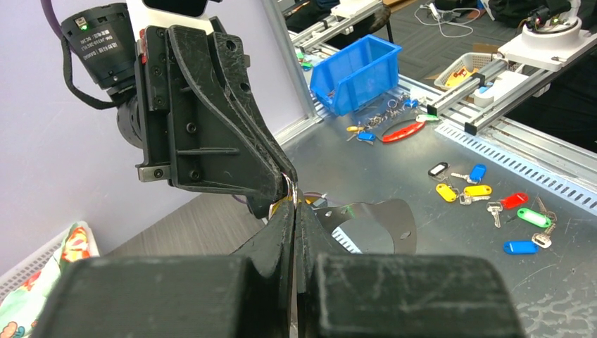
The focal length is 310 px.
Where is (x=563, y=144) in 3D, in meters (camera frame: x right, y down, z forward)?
(0.533, -0.053, 0.604)

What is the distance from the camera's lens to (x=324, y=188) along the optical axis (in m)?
0.733

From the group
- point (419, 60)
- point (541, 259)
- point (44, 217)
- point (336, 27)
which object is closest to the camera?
point (541, 259)

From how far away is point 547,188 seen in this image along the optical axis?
553 millimetres

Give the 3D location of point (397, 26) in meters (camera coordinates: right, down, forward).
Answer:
(0.978, -1.427, 2.982)

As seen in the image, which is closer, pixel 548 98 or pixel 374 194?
pixel 374 194

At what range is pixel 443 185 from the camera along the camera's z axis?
2.046ft

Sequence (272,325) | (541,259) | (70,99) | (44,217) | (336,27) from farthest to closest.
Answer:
(336,27)
(44,217)
(70,99)
(541,259)
(272,325)

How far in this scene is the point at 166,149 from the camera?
202mm

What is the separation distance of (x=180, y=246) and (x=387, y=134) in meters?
0.594

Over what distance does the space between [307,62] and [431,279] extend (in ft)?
4.114

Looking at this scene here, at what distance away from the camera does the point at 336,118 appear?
900 millimetres

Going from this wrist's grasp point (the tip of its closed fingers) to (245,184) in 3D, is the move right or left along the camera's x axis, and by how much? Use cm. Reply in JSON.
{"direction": "left", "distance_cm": 2.7}

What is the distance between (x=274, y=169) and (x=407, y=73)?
248.4cm

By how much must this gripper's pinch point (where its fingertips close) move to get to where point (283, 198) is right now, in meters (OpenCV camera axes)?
(-0.005, -0.004, 0.006)

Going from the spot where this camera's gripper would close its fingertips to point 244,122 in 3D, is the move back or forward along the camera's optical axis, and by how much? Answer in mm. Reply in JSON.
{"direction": "forward", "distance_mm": 23}

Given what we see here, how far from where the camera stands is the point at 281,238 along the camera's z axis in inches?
3.77

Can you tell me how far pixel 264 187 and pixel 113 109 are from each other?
0.683 m

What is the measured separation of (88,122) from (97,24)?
561 mm

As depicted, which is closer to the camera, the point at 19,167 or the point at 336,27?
the point at 19,167

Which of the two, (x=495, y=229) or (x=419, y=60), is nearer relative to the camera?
(x=495, y=229)

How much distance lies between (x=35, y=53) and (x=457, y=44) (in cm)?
268.9

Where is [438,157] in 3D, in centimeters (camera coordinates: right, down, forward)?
(31.5, -3.1, 68.2)

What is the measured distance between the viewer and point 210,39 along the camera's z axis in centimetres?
19.5

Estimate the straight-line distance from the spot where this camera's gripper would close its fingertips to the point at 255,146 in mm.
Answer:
39

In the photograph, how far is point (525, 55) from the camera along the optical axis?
2.447 ft

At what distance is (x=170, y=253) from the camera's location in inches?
29.71
